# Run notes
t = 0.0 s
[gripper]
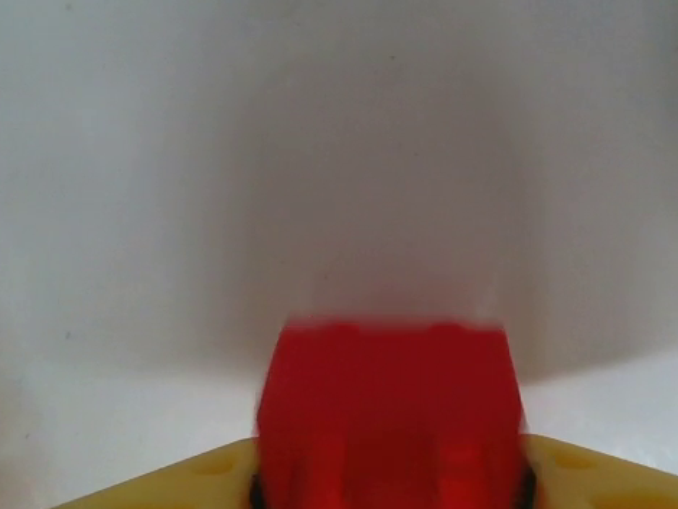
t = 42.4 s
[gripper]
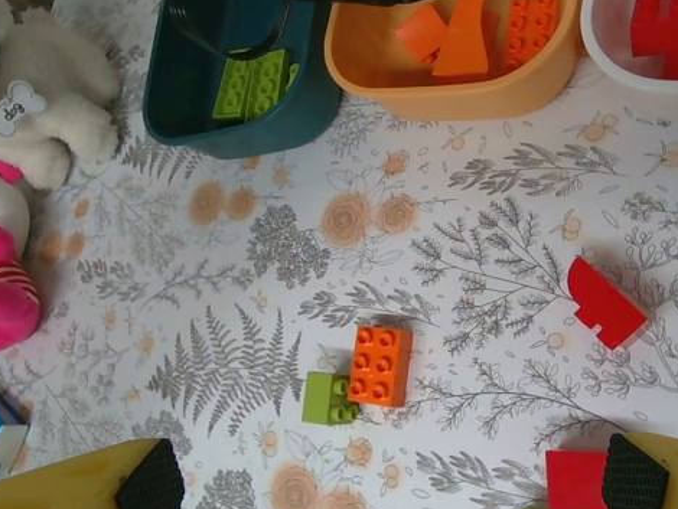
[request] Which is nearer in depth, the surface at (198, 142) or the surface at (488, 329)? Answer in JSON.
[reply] {"value": "surface at (488, 329)"}
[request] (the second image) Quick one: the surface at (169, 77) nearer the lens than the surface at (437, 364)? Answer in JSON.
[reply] {"value": false}
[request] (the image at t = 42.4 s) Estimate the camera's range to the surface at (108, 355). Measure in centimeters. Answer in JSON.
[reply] {"value_cm": 51.9}
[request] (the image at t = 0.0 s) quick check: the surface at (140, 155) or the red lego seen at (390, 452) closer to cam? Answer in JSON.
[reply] {"value": "red lego seen at (390, 452)"}
